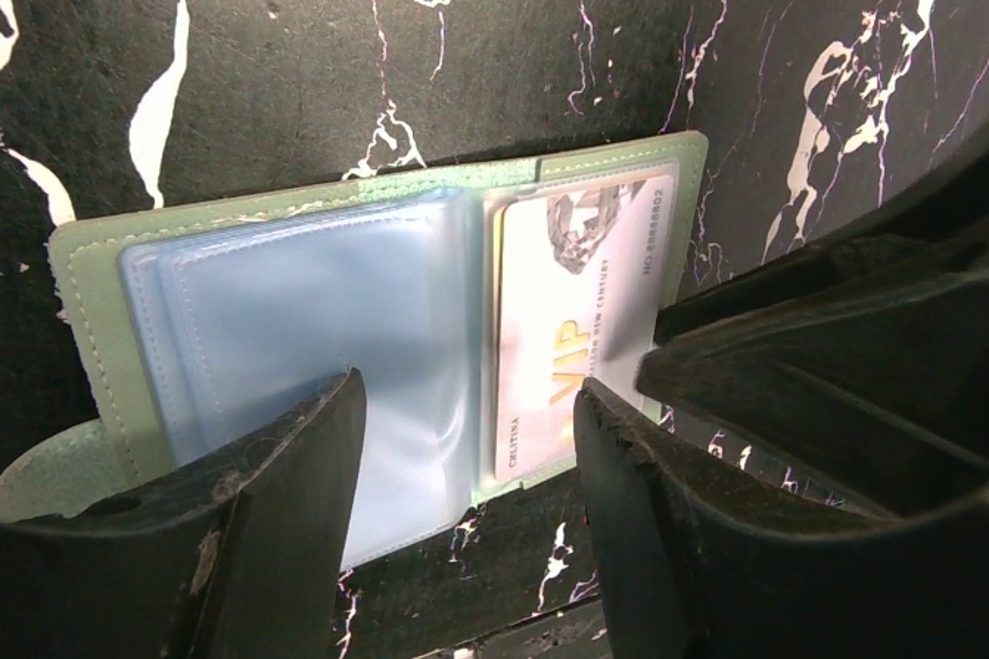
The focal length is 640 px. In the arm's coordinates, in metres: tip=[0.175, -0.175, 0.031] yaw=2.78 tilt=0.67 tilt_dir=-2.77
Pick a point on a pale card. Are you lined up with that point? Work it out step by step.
Pale card: at (568, 320)
Spot straight below the gripper: (436, 361)
Offset right in the image ≈ 0.041 m
Offset up in the image ≈ 0.003 m
Image right, in the arm's axes = (cos(yaw), sin(yaw)) = (cos(2.78), sin(2.78)) = (-0.935, 0.354)
Image up, in the arm's axes = (-sin(yaw), cos(yaw)) = (-0.354, -0.935)
Move = offset right × image right + offset up × image up = 0.041 × (-0.935, 0.354) + 0.003 × (-0.354, -0.935) = (-0.039, 0.012) m
Goal = tip + move = (0.175, -0.175) + (-0.039, 0.012) = (0.136, -0.163) m
Distance to move = √((-0.039)² + 0.012²) = 0.041 m
Lined up (within 0.02 m)? 0.041 ≥ 0.02, so no
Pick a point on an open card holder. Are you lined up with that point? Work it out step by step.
Open card holder: at (302, 305)
Spot straight below the gripper: (436, 361)
Offset right in the image ≈ -0.031 m
Offset up in the image ≈ 0.023 m
Image right, in the arm's axes = (cos(yaw), sin(yaw)) = (cos(2.78), sin(2.78)) = (-0.935, 0.354)
Image up, in the arm's axes = (-sin(yaw), cos(yaw)) = (-0.354, -0.935)
Move = offset right × image right + offset up × image up = -0.031 × (-0.935, 0.354) + 0.023 × (-0.354, -0.935) = (0.021, -0.032) m
Goal = tip + move = (0.175, -0.175) + (0.021, -0.032) = (0.196, -0.207) m
Distance to move = √(0.021² + (-0.032)²) = 0.038 m
Lined up (within 0.02 m)? 0.038 ≥ 0.02, so no
